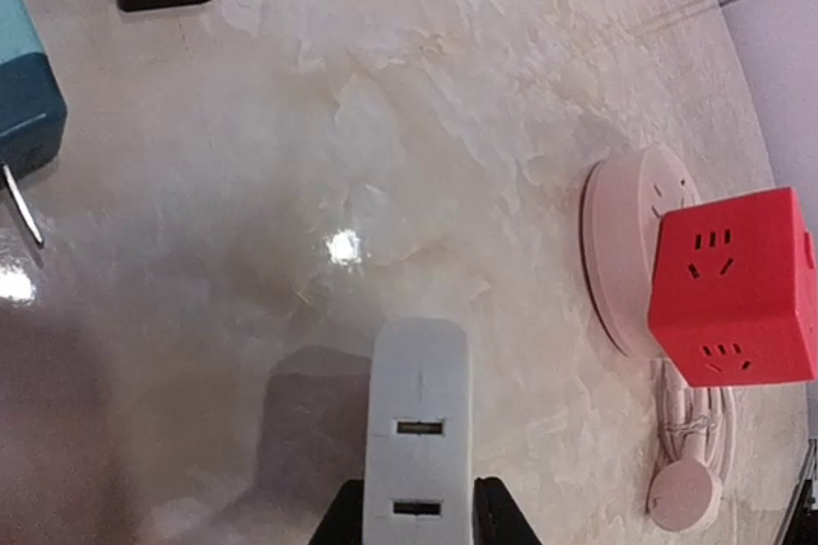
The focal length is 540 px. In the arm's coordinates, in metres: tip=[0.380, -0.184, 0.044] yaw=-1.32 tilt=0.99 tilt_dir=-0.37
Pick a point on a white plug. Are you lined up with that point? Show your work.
White plug: at (418, 429)
Going straight down, the gripper lands at: (321, 475)
Gap right in the picture ≈ -0.013 m (as if seen from straight overhead; perspective puts the point's pixel right of the landing spot)
Gap up in the picture ≈ 0.016 m
Picture right, in the arm's axes = (cos(yaw), sin(yaw)) = (cos(-1.32), sin(-1.32)) = (0.248, -0.969)
Picture up, in the arm's axes = (-sin(yaw), cos(yaw)) = (0.969, 0.248)
Move = gap right × picture right + gap up × picture up = -0.013 × (0.248, -0.969) + 0.016 × (0.969, 0.248) = (0.012, 0.017) m
Target = tip + move = (0.380, -0.184) + (0.012, 0.017) = (0.392, -0.167) m
Distance to move = √(0.012² + 0.017²) = 0.021 m
Lined up (within 0.02 m)? 0.021 ≥ 0.02, so no
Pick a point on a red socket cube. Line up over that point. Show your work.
Red socket cube: at (735, 277)
Going straight down, the gripper lands at: (321, 475)
Gap right in the picture ≈ 0.127 m
Gap up in the picture ≈ 0.053 m
Picture right, in the arm's axes = (cos(yaw), sin(yaw)) = (cos(-1.32), sin(-1.32)) = (0.248, -0.969)
Picture up, in the arm's axes = (-sin(yaw), cos(yaw)) = (0.969, 0.248)
Move = gap right × picture right + gap up × picture up = 0.127 × (0.248, -0.969) + 0.053 × (0.969, 0.248) = (0.083, -0.110) m
Target = tip + move = (0.380, -0.184) + (0.083, -0.110) = (0.463, -0.294) m
Distance to move = √(0.083² + (-0.110)²) = 0.138 m
Lined up already (within 0.02 m)? 0.138 ≥ 0.02, so no
